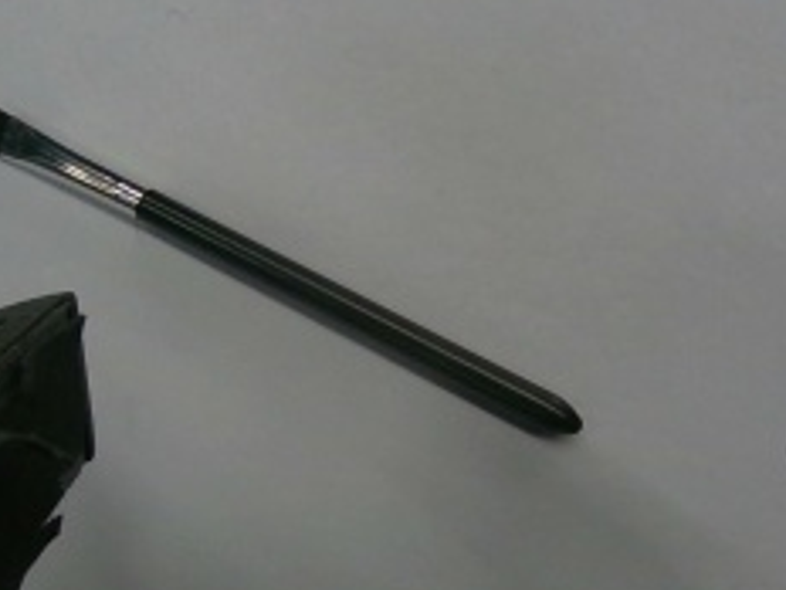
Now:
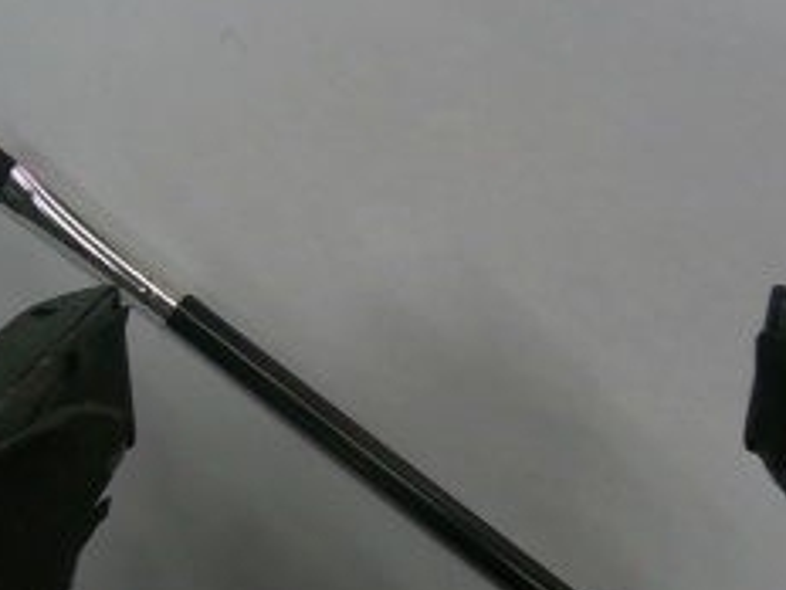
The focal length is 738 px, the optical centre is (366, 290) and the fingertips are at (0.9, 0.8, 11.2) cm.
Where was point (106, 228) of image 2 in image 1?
[85, 156]
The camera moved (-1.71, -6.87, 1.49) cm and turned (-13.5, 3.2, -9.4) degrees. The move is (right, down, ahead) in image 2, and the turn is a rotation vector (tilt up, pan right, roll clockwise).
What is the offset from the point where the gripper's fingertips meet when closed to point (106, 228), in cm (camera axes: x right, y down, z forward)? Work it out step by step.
In image 1: (85, 156)
Lens distortion: small
With the camera's turn undone = (85, 156) rotated by (13.5, -3.2, 9.4) degrees = (55, -95)
Shift in y = -95 - 228 = -323 px
Pixels from centre = -95 - 290 = -385 px
Depth = (focal length * move down - pixels from centre * move ahead) / shift = (738 * (-6.87) - (-385) * 1.49) / (-323) = (-5070.06 - (-573.65)) / (-323) = -4496.41 / (-323) = 13.9 cm
Right of the camera = (x - centre x) * depth / focal length = (106 - 366) * 13.9 / 738 = -4.9 cm
Down from the camera = (y - centre y) * depth / focal length = (228 - 290) * 13.9 / 738 = -1.2 cm
Offset = (right, down, depth) - fingertips = (-4.9, -1.2, 13.9) - (0.9, 0.8, 11.2) = (-5.8, -2.0, 2.7) cm
Would the fingertips close on that exact spot? no
